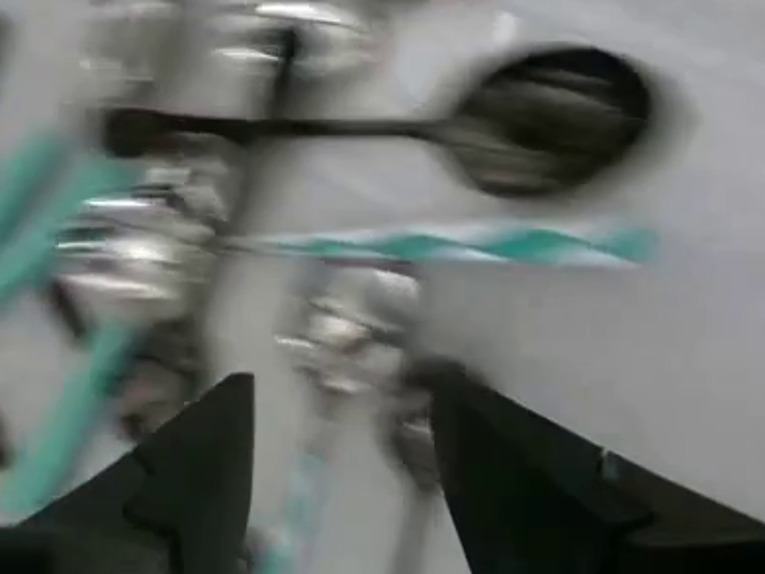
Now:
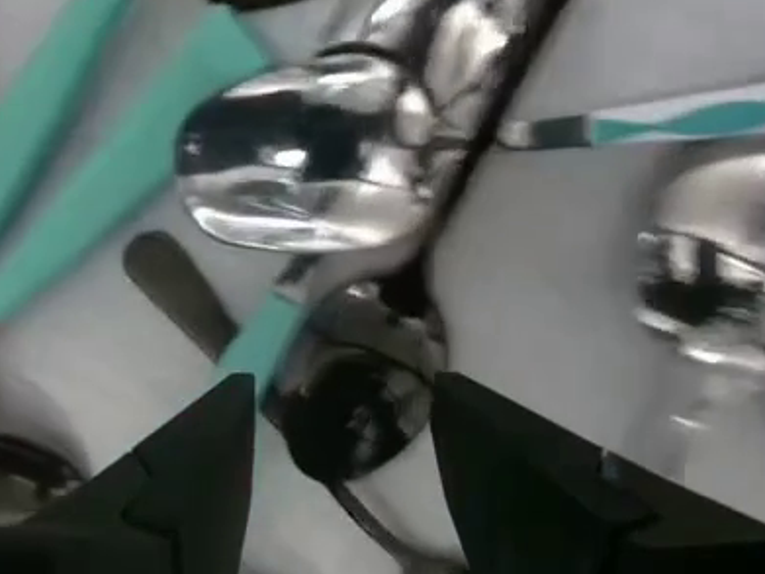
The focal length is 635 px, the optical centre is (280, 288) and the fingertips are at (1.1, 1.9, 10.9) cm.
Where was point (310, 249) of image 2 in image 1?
[136, 298]
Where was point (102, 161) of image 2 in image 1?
[31, 233]
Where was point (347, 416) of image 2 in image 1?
[146, 399]
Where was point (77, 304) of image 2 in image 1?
[10, 316]
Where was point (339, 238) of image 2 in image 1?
[151, 293]
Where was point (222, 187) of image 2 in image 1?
[86, 260]
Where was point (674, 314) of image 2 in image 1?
[318, 355]
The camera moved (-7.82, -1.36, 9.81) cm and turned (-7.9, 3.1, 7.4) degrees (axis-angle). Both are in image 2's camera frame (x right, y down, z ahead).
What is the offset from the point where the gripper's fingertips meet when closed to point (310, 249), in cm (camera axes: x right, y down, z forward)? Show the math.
Match in image 1: (136, 298)
Lens distortion: small
With the camera's turn undone = (136, 298) rotated by (7.9, -3.1, -7.4) degrees = (95, 231)
Shift in x = 95 − 310 = -215 px
Pixels from centre = 95 − 280 = -185 px
Depth = (focal length × move right − pixels from centre × move ahead) / shift = (635 × (-7.82) − (-185) × 9.81) / (-215) = (-4965.7 − (-1814.85)) / (-215) = -3150.85 / (-215) = 14.7 cm
Right of the camera = (x − centre x) × depth / focal length = (310 − 280) × 14.7 / 635 = 0.7 cm
Down from the camera = (y − centre y) × depth / focal length = (249 − 288) × 14.7 / 635 = -0.9 cm
From the fingertips = (right, down, depth) − fingertips = (0.7, -0.9, 14.7) − (1.1, 1.9, 10.9) = (-0.4, -2.8, 3.8) cm
Between the fingers? no
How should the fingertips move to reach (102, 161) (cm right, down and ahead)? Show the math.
Match in image 1: (31, 233)
Lens distortion: small
With the camera's turn undone = (31, 233) rotated by (7.9, -3.1, -7.4) degrees = (-26, 178)
Shift in x = -26 − 102 = -128 px
Pixels from centre = -26 − 280 = -306 px
Depth = (focal length × move right − pixels from centre × move ahead) / shift = (635 × (-7.82) − (-306) × 9.81) / (-128) = (-4965.7 − (-3001.86)) / (-128) = -1963.84 / (-128) = 15.3 cm
Right of the camera = (x − centre x) × depth / focal length = (102 − 280) × 15.3 / 635 = -4.3 cm
Down from the camera = (y − centre y) × depth / focal length = (161 − 288) × 15.3 / 635 = -3.1 cm
From the fingertips = (right, down, depth) − fingertips = (-4.3, -3.1, 15.3) − (1.1, 1.9, 10.9) = (-5.4, -5.0, 4.4) cm
Between the fingers? no
